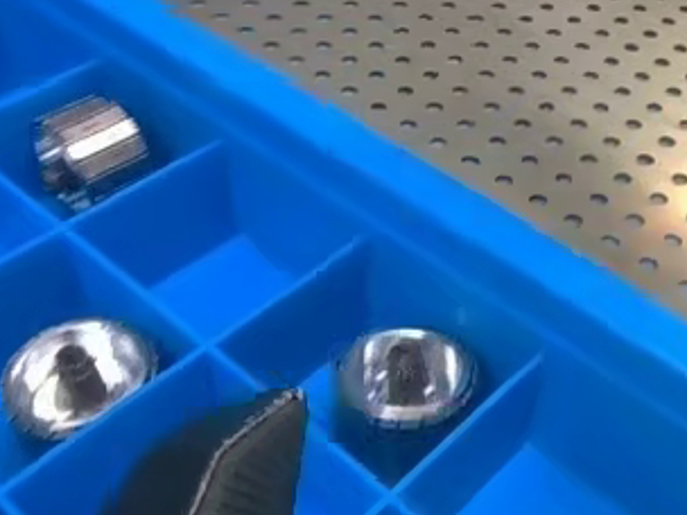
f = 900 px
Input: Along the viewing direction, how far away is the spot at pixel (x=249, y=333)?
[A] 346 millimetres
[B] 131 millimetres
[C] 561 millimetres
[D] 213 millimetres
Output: D
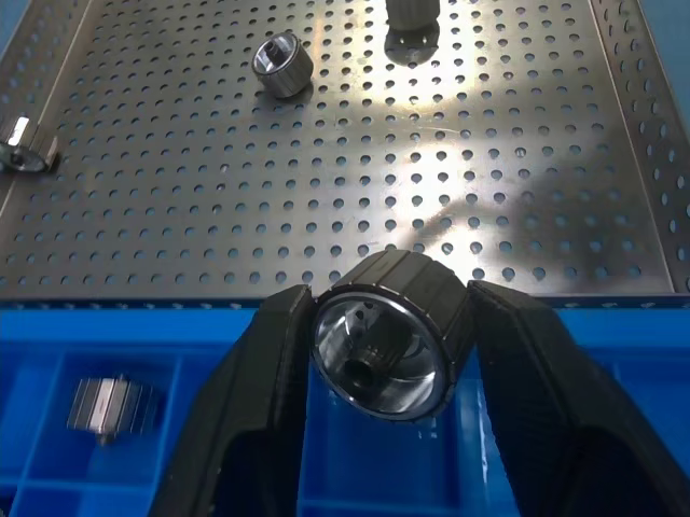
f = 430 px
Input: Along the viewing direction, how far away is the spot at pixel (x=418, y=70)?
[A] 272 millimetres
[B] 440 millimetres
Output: A
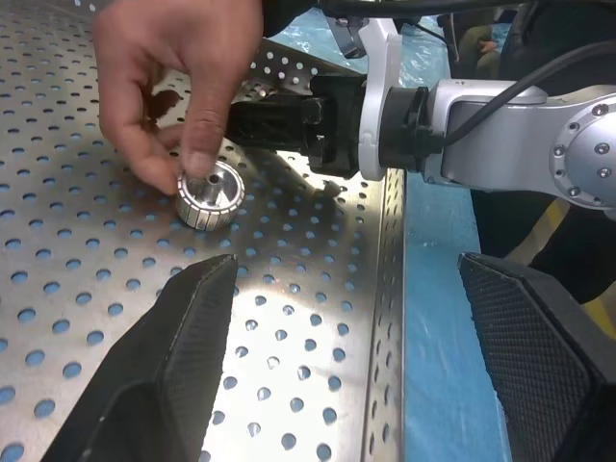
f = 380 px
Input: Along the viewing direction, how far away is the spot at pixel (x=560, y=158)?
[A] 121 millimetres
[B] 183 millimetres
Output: B
